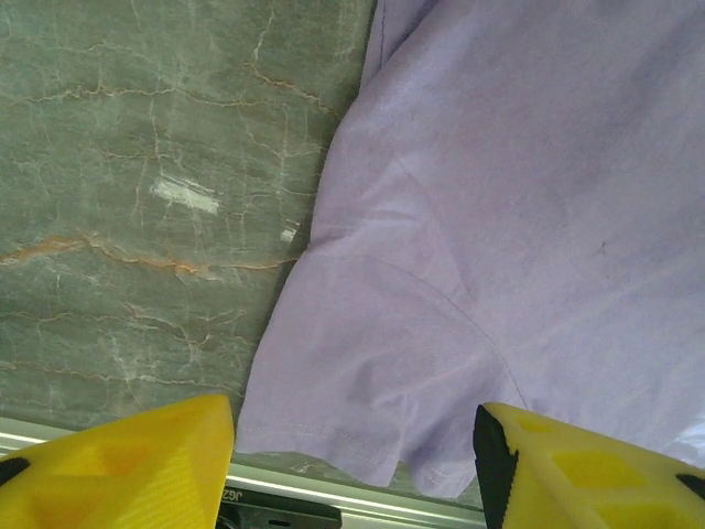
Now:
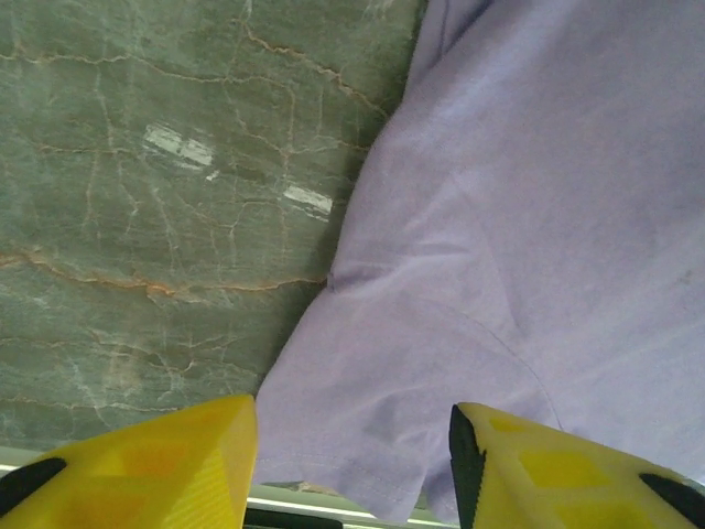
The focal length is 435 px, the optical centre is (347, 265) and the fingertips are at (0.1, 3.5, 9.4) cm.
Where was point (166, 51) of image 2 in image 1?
[199, 85]
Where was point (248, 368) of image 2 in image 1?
[254, 341]
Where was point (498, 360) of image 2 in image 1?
[456, 325]
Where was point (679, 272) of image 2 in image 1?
[593, 242]
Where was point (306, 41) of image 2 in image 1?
[295, 76]
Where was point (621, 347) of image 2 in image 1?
[560, 314]
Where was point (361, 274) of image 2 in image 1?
[331, 235]
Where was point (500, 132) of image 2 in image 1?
[431, 125]
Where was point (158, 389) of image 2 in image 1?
[179, 361]
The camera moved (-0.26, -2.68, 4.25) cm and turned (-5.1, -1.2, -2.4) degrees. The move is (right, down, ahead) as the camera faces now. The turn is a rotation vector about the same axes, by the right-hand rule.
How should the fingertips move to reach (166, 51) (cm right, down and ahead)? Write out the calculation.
Match in image 1: (199, 85)
Lens distortion: small
With the camera's turn undone = (199, 85) rotated by (5.1, 1.2, 2.4) degrees = (212, 33)
Parallax in x = 212 - 166 = 46 px
Pixels from centre = 212 - 347 = -135 px
Depth = (focal length * move right - pixels from centre * move ahead) / parallax = (435 * (-0.26) - (-135) * 4.25) / 46 = (-113.1 - (-573.75)) / 46 = 460.65 / 46 = 10.0 cm
Right of the camera = (x - centre x) * depth / focal length = (166 - 347) * 10.0 / 435 = -4.2 cm
Down from the camera = (y - centre y) * depth / focal length = (51 - 265) * 10.0 / 435 = -4.9 cm
Offset = (right, down, depth) - fingertips = (-4.2, -4.9, 10.0) - (0.1, 3.5, 9.4) = (-4.3, -8.4, 0.6) cm
Between the fingers? no
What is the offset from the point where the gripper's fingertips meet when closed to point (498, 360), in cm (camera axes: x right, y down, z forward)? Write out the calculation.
Match in image 1: (456, 325)
Lens distortion: small
With the camera's turn undone = (456, 325) rotated by (5.1, 1.2, 2.4) degrees = (463, 291)
Parallax in y = 291 - 360 = -69 px
Pixels from centre = 291 - 265 = 26 px
Depth = (focal length * move down - pixels from centre * move ahead) / parallax = (435 * (-2.68) - 26 * 4.25) / (-69) = (-1165.8 - 110.5) / (-69) = -1276.3 / (-69) = 18.5 cm
Right of the camera = (x - centre x) * depth / focal length = (498 - 347) * 18.5 / 435 = 6.4 cm
Down from the camera = (y - centre y) * depth / focal length = (360 - 265) * 18.5 / 435 = 4.0 cm
Offset = (right, down, depth) - fingertips = (6.4, 4.0, 18.5) - (0.1, 3.5, 9.4) = (6.3, 0.5, 9.1) cm
Between the fingers? no
